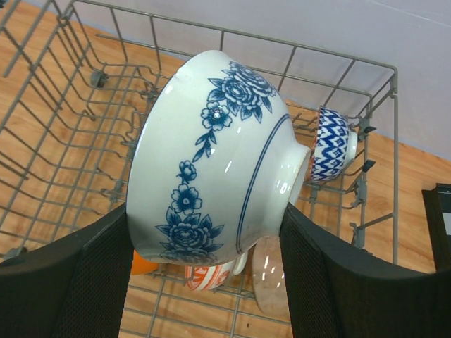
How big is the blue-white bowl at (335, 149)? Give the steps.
Actual size: about 9.1 cm
Opposite edges: (330, 179), (340, 115)
Size in the image = sqrt((340 - 330)^2 + (179 - 115)^2) = 65 px
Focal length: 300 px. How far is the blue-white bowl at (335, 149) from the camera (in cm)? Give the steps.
Distance = focal length * actual size / size in the image = 300 * 9.1 / 65 = 42.0 cm
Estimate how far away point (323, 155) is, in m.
0.41
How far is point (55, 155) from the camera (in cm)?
52.6
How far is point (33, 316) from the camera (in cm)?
6.4
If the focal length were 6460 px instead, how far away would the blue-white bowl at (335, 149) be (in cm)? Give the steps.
Distance = focal length * actual size / size in the image = 6460 * 9.1 / 65 = 904.4 cm
